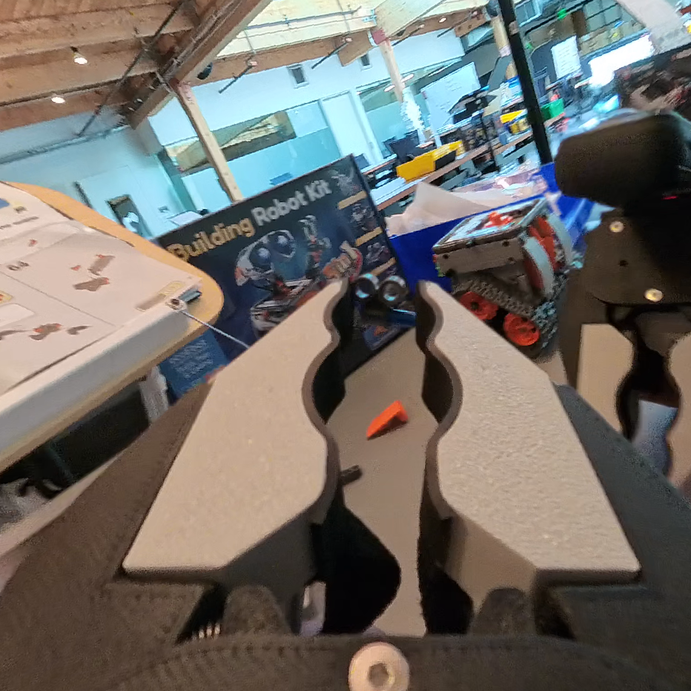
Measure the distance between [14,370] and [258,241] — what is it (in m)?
0.280

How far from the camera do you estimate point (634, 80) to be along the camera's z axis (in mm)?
1628

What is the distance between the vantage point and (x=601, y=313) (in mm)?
240

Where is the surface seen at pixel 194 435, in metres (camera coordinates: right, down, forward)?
(-0.025, 0.015, 0.085)

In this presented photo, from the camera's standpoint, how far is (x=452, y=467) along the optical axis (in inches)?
2.99

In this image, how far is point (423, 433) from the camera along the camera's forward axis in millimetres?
407

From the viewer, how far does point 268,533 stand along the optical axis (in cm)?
6.8

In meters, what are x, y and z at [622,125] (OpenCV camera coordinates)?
(0.099, -0.079, 0.166)

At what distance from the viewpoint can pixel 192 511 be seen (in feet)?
0.237

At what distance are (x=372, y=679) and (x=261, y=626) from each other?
14 millimetres

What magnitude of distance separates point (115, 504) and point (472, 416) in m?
0.058

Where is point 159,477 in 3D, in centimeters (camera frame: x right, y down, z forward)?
(-2.8, 2.0, 7.8)

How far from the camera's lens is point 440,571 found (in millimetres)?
267

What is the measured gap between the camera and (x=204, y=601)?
0.063 metres

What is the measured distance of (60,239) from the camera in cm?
39.8

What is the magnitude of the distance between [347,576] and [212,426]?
0.177 feet

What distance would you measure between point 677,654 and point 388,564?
0.280ft
